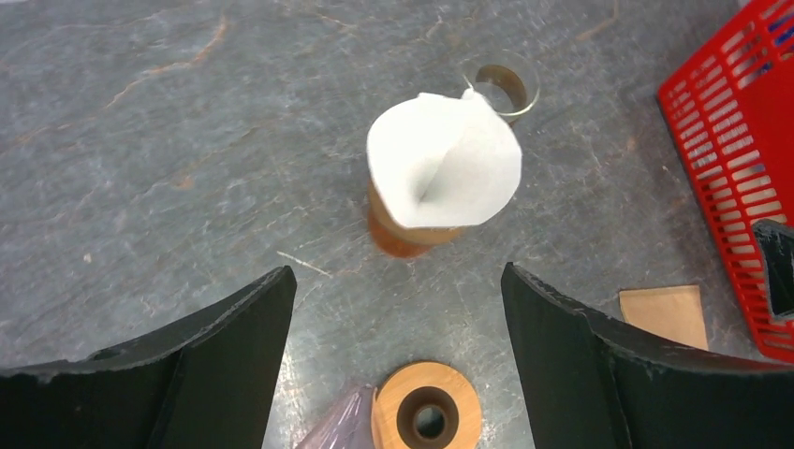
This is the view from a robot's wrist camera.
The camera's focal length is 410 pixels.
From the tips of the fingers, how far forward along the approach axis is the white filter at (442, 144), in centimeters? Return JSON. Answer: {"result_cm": 14.1}
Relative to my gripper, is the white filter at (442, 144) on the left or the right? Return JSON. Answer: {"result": "right"}
